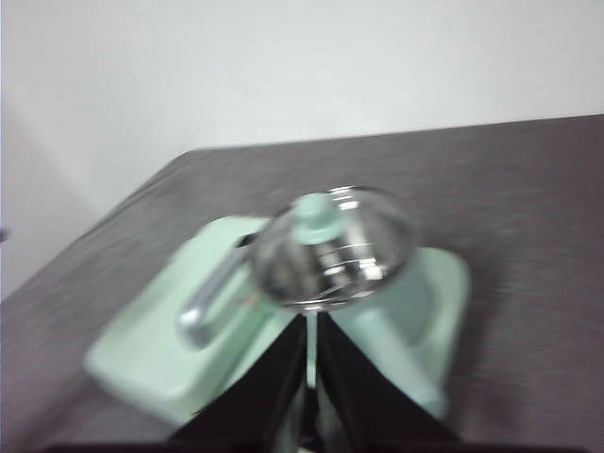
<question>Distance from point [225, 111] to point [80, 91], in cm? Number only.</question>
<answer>45.8</answer>
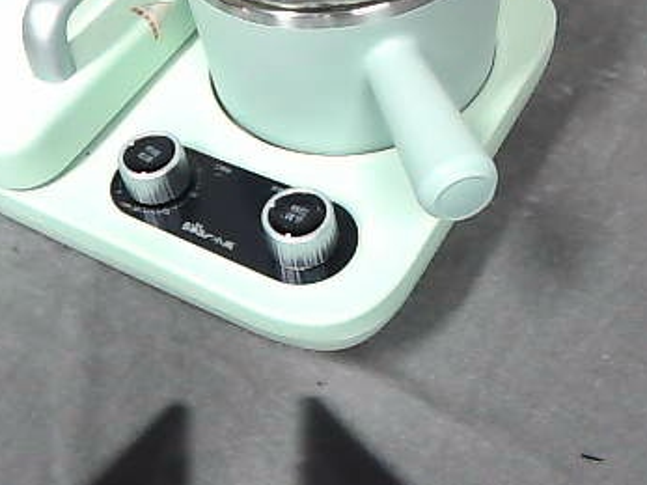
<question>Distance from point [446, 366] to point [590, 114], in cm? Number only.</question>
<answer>18.5</answer>
